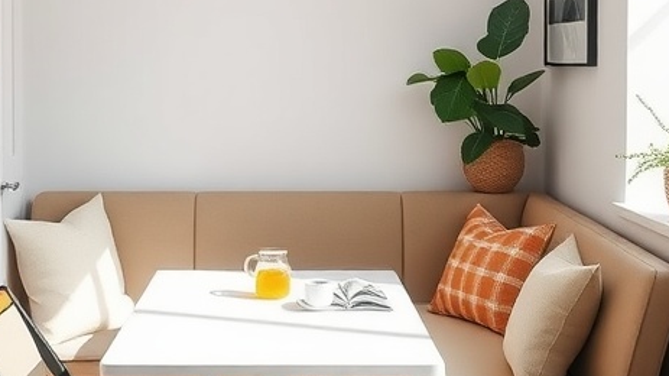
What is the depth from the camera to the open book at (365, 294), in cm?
286.3
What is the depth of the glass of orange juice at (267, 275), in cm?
288.7
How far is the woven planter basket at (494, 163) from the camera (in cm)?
399.8
